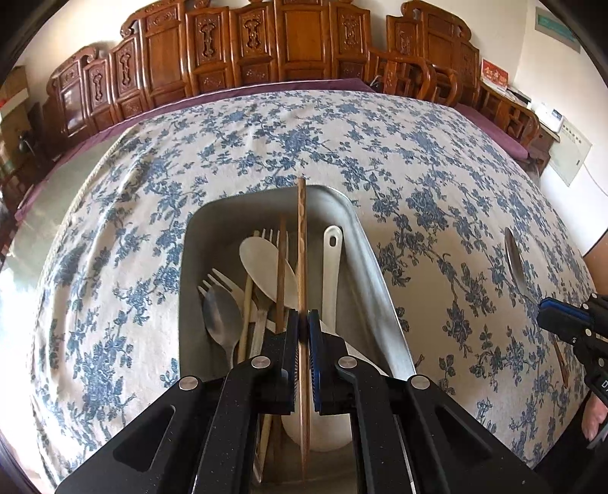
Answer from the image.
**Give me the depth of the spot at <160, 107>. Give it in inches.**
32.9in, roughly.

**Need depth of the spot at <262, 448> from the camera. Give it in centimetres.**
It's about 11.4cm away.

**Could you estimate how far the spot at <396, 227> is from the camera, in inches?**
It's 8.9in away.

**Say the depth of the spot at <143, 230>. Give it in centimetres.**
Looks like 22.3cm.

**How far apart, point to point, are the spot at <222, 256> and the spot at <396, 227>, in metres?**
About 0.171m, straight-line.

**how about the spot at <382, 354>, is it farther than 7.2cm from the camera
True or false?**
true

